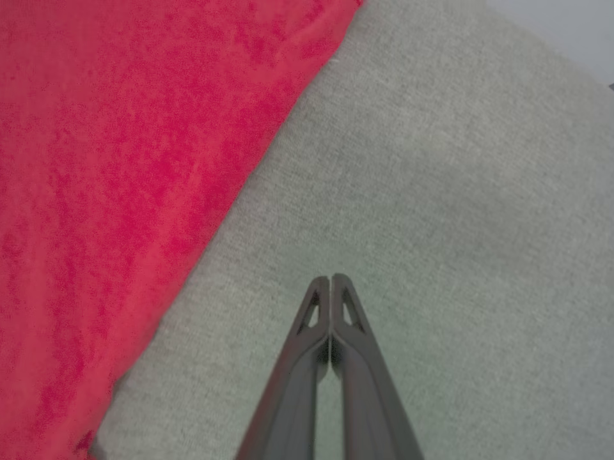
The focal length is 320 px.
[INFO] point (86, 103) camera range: 147 mm
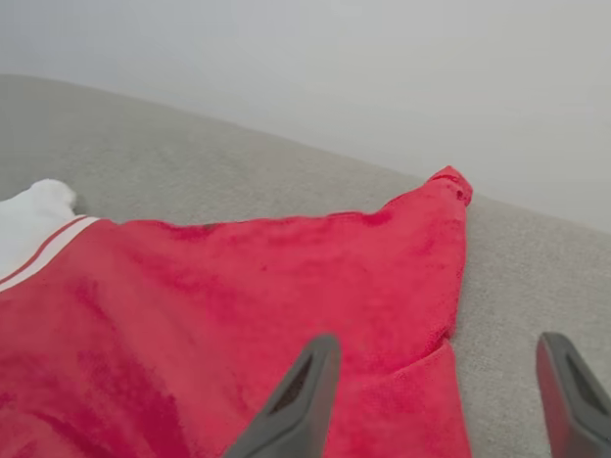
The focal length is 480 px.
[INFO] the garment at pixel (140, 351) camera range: 277 mm
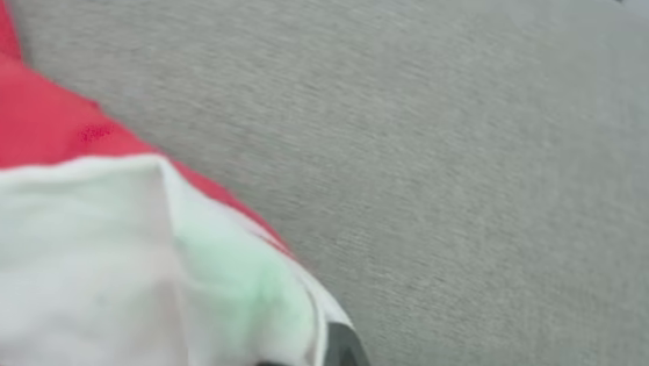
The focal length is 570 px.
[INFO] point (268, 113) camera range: 254 mm
